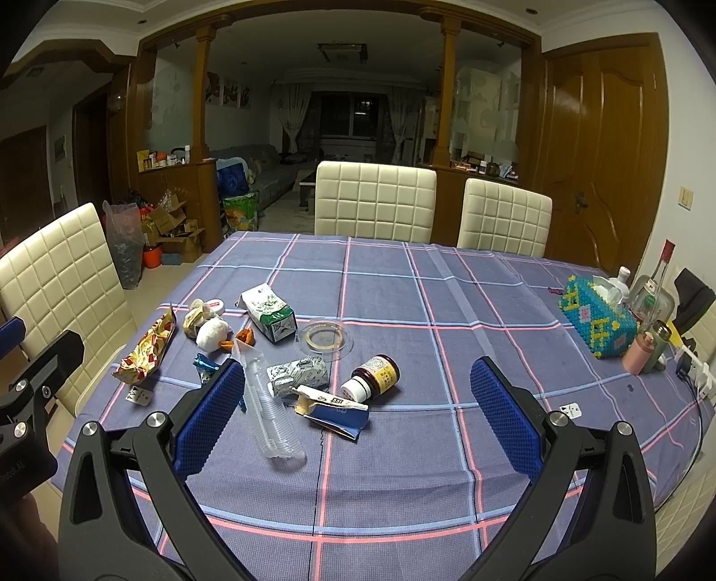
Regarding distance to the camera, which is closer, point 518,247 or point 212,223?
point 518,247

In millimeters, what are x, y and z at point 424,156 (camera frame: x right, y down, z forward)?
(1168, -2252, 4296)

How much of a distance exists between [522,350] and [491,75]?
105.50 inches

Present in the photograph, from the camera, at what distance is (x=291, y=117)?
196.66 inches

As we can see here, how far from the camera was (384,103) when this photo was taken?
4.838m

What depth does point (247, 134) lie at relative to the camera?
4202 millimetres

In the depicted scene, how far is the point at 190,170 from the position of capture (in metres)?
1.926

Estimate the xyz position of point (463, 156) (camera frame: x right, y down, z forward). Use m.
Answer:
(0.969, -1.190, 2.188)

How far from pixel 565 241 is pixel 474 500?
6.032 feet

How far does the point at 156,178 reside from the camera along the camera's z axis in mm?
1920

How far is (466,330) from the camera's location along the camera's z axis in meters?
0.449

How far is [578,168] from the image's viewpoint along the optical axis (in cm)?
122.0

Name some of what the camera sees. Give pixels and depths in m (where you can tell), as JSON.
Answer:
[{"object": "brown jar", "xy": [374, 378], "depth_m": 0.301}, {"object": "clear round lid", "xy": [325, 338]}, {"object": "beaded tissue box", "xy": [598, 322]}, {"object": "pink cup", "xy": [642, 353]}, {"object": "silver wrapper", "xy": [298, 376], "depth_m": 0.305}, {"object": "flattened blue-and-white box", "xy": [334, 409], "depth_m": 0.273}]

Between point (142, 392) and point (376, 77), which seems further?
point (376, 77)

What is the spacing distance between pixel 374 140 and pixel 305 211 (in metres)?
2.867

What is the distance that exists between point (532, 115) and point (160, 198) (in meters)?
3.359

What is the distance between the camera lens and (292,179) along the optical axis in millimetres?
4600

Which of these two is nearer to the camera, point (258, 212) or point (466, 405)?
point (466, 405)
